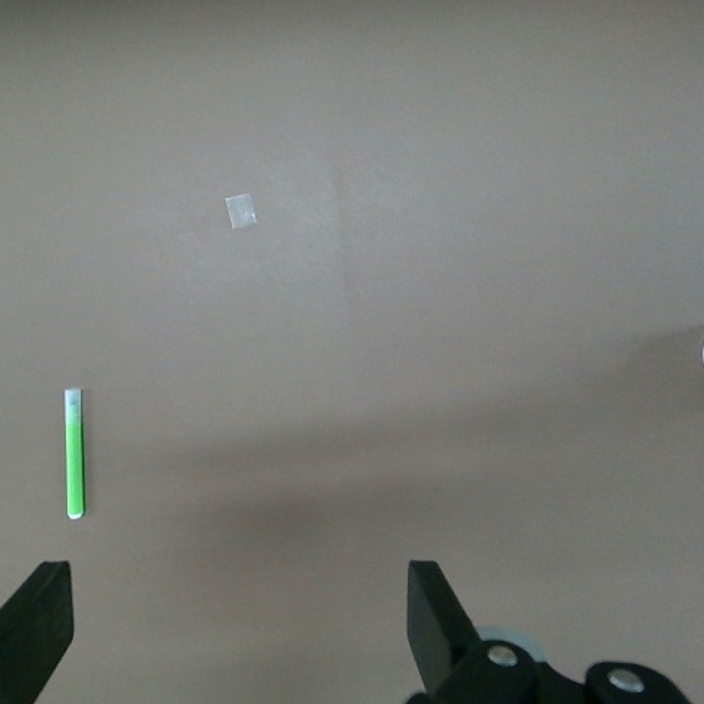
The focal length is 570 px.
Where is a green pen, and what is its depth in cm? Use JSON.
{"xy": [75, 453], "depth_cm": 56.8}
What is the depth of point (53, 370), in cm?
56.7
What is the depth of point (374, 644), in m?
0.57
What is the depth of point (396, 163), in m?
0.53
